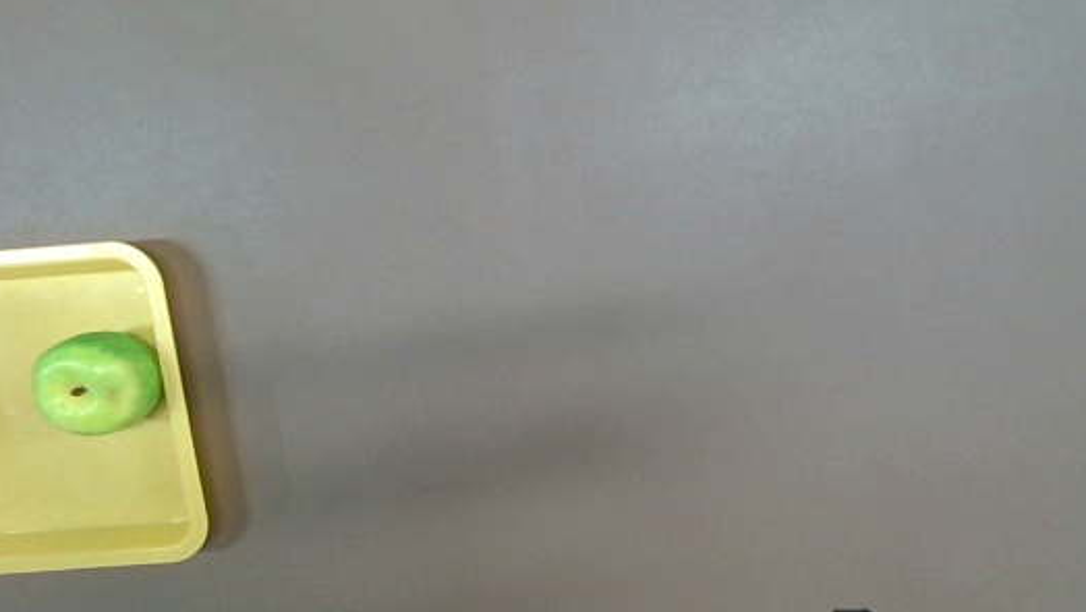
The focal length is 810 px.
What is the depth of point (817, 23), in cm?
59.3
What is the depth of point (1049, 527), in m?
0.662
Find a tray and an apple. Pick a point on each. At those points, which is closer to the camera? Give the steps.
Tray: at (112, 498), depth ≈ 67.7 cm
Apple: at (94, 382), depth ≈ 58.9 cm
Compare the depths: 58.9 < 67.7
Answer: apple
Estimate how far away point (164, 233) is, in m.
0.639
